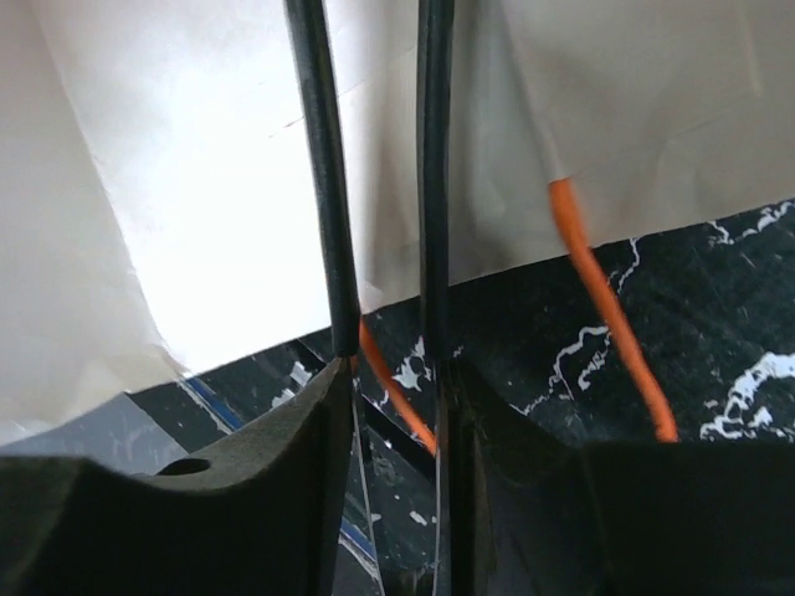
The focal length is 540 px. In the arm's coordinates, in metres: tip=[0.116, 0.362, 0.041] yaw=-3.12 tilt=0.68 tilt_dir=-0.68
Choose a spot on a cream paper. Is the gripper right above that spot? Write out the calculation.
Cream paper: pixel (111, 260)
Where the gripper would land: (420, 346)
Gap right in the picture ~ -0.155 m
Gap up in the picture ~ -0.005 m (measured in the arm's xy plane; from this camera angle, the point appears above the landing spot)
Picture right, in the arm's axes = (cos(yaw), sin(yaw)) = (cos(-3.12), sin(-3.12)) = (-1.000, -0.022)
Picture up, in the arm's axes = (-sin(yaw), cos(yaw)) = (0.022, -1.000)
Move = gap right * picture right + gap up * picture up = -0.155 * (-1.000, -0.022) + (-0.005) * (0.022, -1.000) = (0.155, 0.008) m
Goal = tip + move = (0.116, 0.362) + (0.155, 0.008) = (0.271, 0.370) m
Length of the move = sqrt(0.155**2 + 0.008**2) = 0.155 m
Lined up (within 0.02 m)? 0.155 >= 0.02, so no
